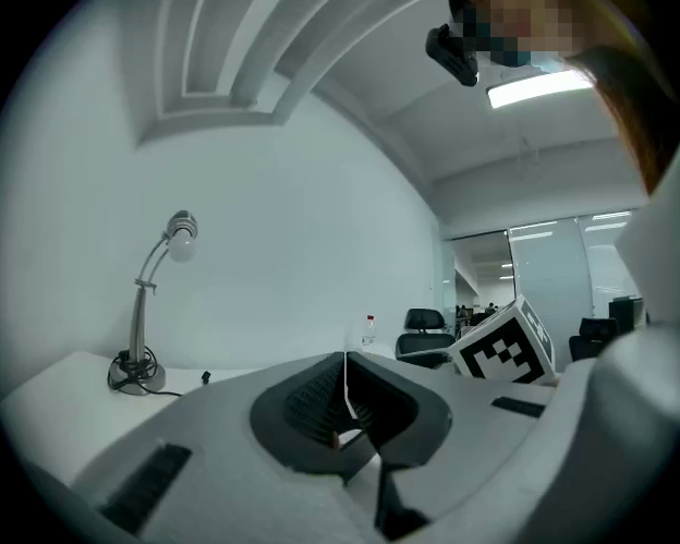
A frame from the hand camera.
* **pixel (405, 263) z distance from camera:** 51.0 inches
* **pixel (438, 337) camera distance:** 46.0 inches
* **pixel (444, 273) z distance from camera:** 76.2 inches
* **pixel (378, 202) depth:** 44.1 inches
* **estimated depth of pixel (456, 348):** 4.5 inches
